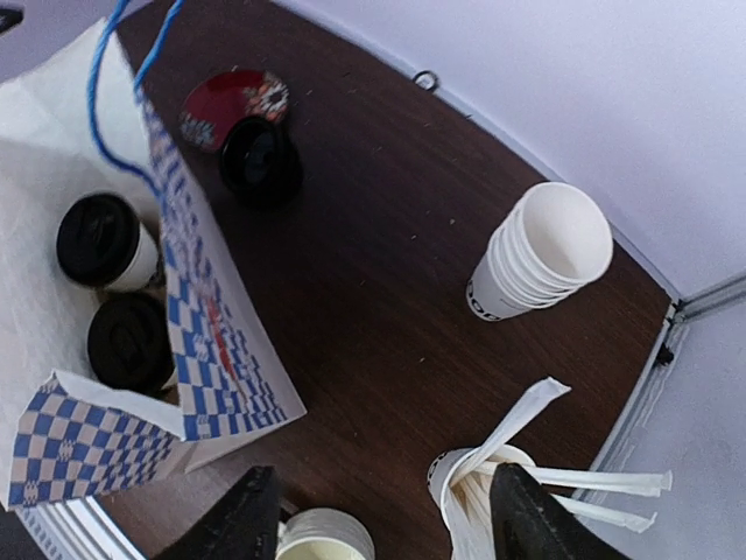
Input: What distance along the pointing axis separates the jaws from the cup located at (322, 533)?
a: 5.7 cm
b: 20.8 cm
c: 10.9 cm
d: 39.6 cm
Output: c
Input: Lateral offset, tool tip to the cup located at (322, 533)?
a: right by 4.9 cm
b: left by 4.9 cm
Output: b
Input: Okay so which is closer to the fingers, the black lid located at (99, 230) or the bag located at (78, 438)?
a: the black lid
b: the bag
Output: b
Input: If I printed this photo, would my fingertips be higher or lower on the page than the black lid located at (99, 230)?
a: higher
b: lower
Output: b
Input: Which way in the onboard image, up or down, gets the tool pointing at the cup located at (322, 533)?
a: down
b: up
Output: a
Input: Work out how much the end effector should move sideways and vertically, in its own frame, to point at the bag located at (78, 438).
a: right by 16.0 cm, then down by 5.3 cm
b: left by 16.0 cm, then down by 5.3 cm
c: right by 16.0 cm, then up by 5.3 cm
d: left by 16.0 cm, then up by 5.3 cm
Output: b
